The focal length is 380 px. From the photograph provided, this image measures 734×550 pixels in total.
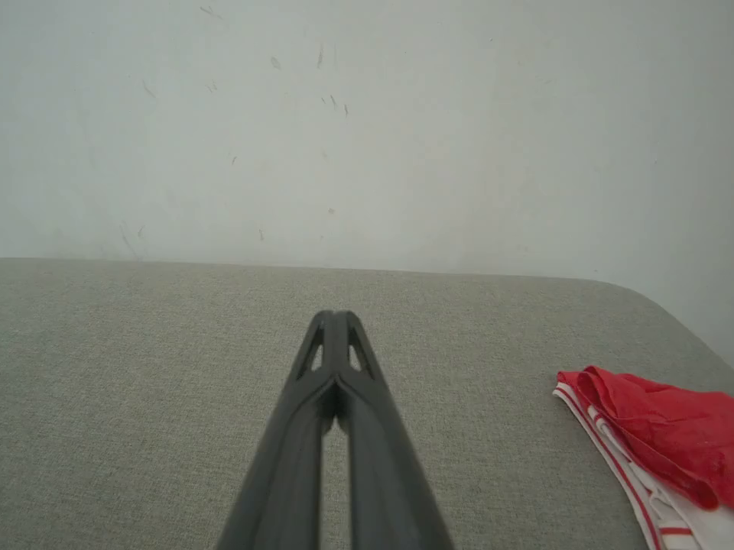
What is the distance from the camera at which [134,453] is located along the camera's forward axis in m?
0.245

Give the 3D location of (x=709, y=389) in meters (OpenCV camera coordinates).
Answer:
(0.298, 0.101, 0.342)

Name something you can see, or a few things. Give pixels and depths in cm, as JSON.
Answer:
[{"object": "garment", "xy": [714, 451], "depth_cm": 21.7}]

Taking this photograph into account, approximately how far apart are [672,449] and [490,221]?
0.431m

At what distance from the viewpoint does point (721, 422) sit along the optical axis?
23.0 cm

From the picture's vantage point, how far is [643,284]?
650mm

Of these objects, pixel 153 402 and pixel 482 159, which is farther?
pixel 482 159

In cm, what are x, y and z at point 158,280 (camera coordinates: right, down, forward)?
(-26.6, 0.7, 46.1)

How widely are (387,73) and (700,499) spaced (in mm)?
524

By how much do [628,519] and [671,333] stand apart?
0.895 feet

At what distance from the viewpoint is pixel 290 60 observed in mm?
511

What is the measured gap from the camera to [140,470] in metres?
0.236

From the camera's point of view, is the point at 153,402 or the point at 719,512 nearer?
the point at 719,512

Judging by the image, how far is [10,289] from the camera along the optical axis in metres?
0.434

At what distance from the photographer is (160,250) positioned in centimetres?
67.5

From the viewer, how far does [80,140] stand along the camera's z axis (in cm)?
58.0

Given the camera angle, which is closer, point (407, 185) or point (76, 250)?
point (407, 185)

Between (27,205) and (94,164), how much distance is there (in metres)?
0.188
